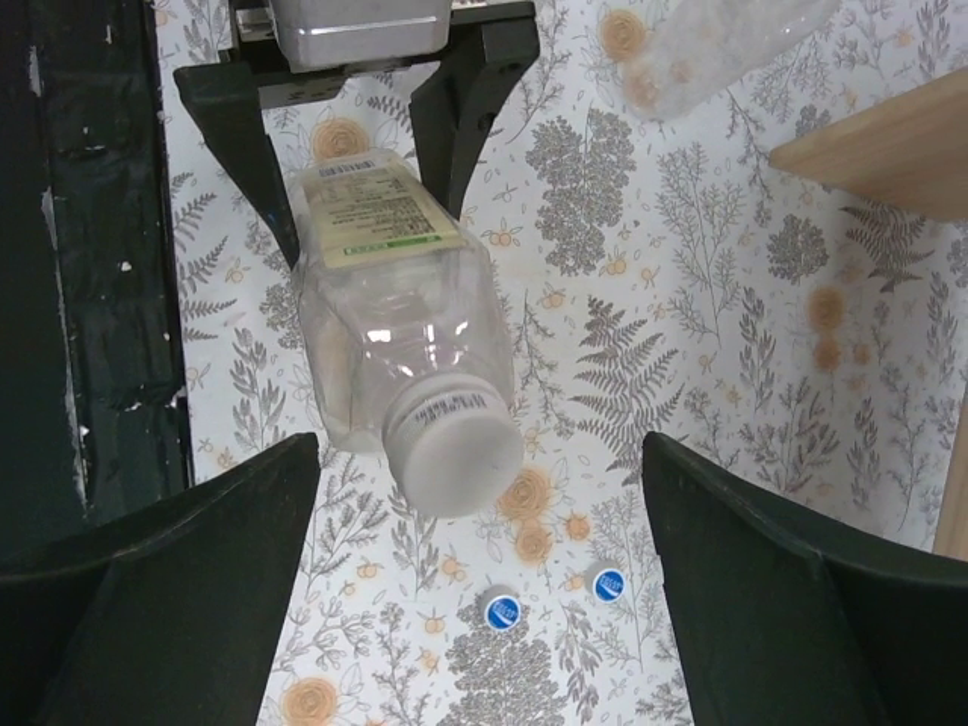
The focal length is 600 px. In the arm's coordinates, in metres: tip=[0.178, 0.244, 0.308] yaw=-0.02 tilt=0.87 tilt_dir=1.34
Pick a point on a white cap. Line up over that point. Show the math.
White cap: at (451, 437)
Where the gripper would land: (466, 437)
Error right in the picture: about -0.004 m
Error up in the picture: about 0.000 m
Picture right, in the arm's axes = (cos(yaw), sin(yaw)) = (cos(-0.02), sin(-0.02)) = (1.000, -0.020)
Picture up, in the arm's axes = (-sin(yaw), cos(yaw)) = (0.020, 1.000)
Move = error right * picture right + error up * picture up = -0.004 * (1.000, -0.020) + 0.000 * (0.020, 1.000) = (-0.004, 0.000) m
New position = tip + move = (0.178, 0.244) + (-0.004, 0.000) = (0.174, 0.244) m
Length of the move = sqrt((-0.004)^2 + 0.000^2) = 0.004 m
Lined up already (within 0.02 m)? 0.004 < 0.02, so yes
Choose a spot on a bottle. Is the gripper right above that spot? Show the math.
Bottle: at (401, 321)
Where the gripper would land: (466, 437)
Error right in the picture: about -0.015 m
Error up in the picture: about 0.034 m
Picture right, in the arm's axes = (cos(yaw), sin(yaw)) = (cos(-0.02), sin(-0.02)) = (1.000, -0.020)
Picture up, in the arm's axes = (-sin(yaw), cos(yaw)) = (0.020, 1.000)
Move = error right * picture right + error up * picture up = -0.015 * (1.000, -0.020) + 0.034 * (0.020, 1.000) = (-0.014, 0.034) m
New position = tip + move = (0.178, 0.244) + (-0.014, 0.034) = (0.164, 0.278) m
Length of the move = sqrt((-0.014)^2 + 0.034^2) = 0.037 m
Lined up (within 0.02 m)? 0.037 >= 0.02, so no
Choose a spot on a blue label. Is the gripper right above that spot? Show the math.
Blue label: at (610, 583)
Where the gripper would land: (466, 437)
Error right in the picture: about 0.173 m
Error up in the picture: about -0.159 m
Picture right, in the arm's axes = (cos(yaw), sin(yaw)) = (cos(-0.02), sin(-0.02)) = (1.000, -0.020)
Picture up, in the arm's axes = (-sin(yaw), cos(yaw)) = (0.020, 1.000)
Move = error right * picture right + error up * picture up = 0.173 * (1.000, -0.020) + (-0.159) * (0.020, 1.000) = (0.170, -0.162) m
New position = tip + move = (0.178, 0.244) + (0.170, -0.162) = (0.348, 0.082) m
Length of the move = sqrt(0.170^2 + (-0.162)^2) = 0.235 m
Lined up (within 0.02 m)? 0.235 >= 0.02, so no
